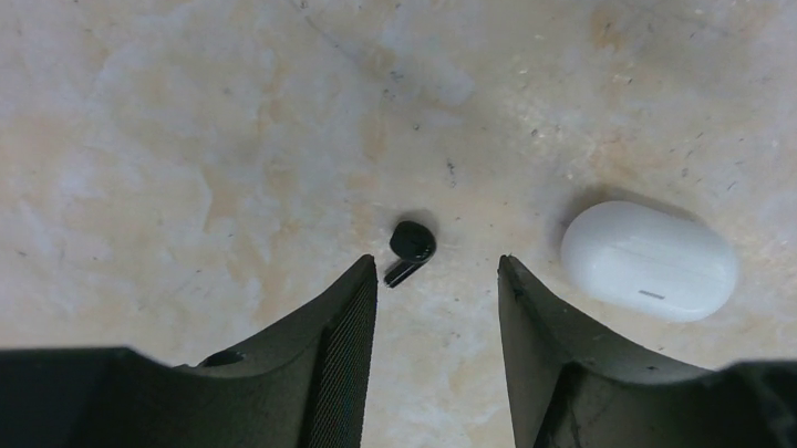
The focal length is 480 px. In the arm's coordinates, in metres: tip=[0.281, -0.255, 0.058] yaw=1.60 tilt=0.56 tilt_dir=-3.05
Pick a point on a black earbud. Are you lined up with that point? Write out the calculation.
Black earbud: at (412, 237)
Where the gripper would land: (443, 222)
Gap right in the image ≈ -0.011 m
Gap up in the image ≈ -0.005 m
Image right, in the arm's axes = (cos(yaw), sin(yaw)) = (cos(1.60), sin(1.60)) = (-0.029, 1.000)
Image up, in the arm's axes = (-sin(yaw), cos(yaw)) = (-1.000, -0.029)
Move = gap right × image right + gap up × image up = -0.011 × (-0.029, 1.000) + (-0.005) × (-1.000, -0.029) = (0.005, -0.011) m
New position = tip + move = (0.281, -0.255) + (0.005, -0.011) = (0.286, -0.266) m
Length of the move = √(0.005² + (-0.011)²) = 0.012 m
Lined up (within 0.02 m)? 0.012 < 0.02, so yes
